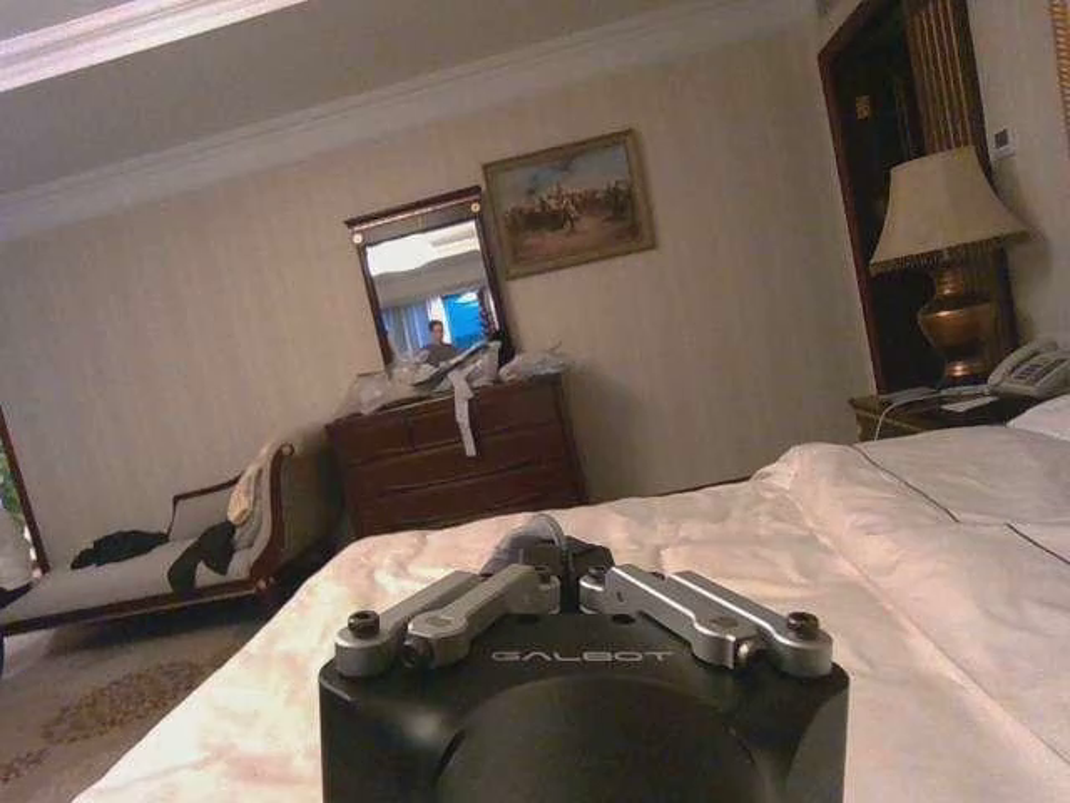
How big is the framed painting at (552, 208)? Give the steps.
Physical span ~ 81.1 cm
Opposite edges: (493, 222), (643, 188)
Apparent span = sqrt((643 - 493)**2 + (222 - 188)**2) = 154 px
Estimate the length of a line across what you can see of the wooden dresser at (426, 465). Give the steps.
Physical span ~ 114.5 cm
Opposite edges: (343, 481), (571, 438)
Apparent span = sqrt((571 - 343)**2 + (481 - 438)**2) = 232 px
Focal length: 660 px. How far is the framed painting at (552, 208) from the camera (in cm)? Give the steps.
Depth = focal length * physical span / apparent span = 660 * 81.1 / 154 = 347.6 cm
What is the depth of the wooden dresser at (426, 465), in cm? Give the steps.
Depth = focal length * physical span / apparent span = 660 * 114.5 / 232 = 325.7 cm
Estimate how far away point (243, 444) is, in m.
3.810
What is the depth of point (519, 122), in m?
3.461
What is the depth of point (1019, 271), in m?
2.121
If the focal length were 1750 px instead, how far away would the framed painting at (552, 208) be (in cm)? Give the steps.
Depth = focal length * physical span / apparent span = 1750 * 81.1 / 154 = 921.6 cm
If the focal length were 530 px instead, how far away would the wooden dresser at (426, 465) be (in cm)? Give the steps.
Depth = focal length * physical span / apparent span = 530 * 114.5 / 232 = 261.6 cm
